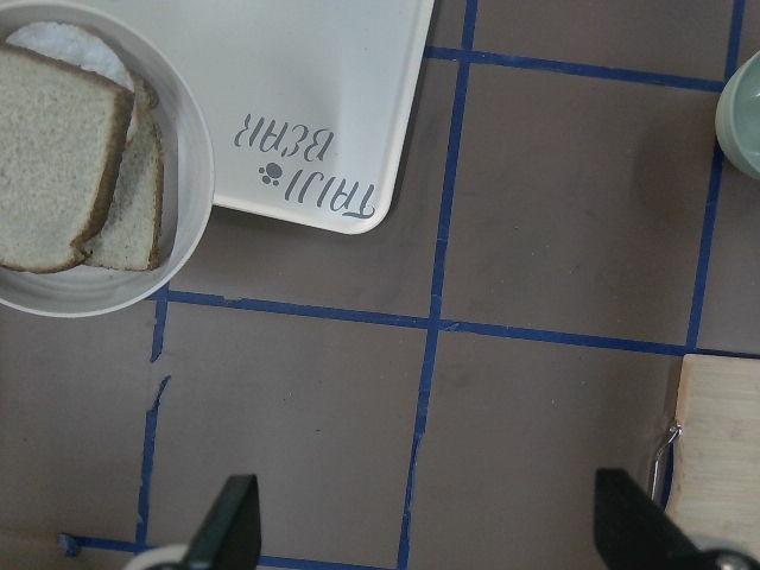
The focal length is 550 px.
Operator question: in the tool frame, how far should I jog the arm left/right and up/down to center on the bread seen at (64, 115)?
left: 0.19 m; up: 0.14 m
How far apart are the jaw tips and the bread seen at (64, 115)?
0.28 m
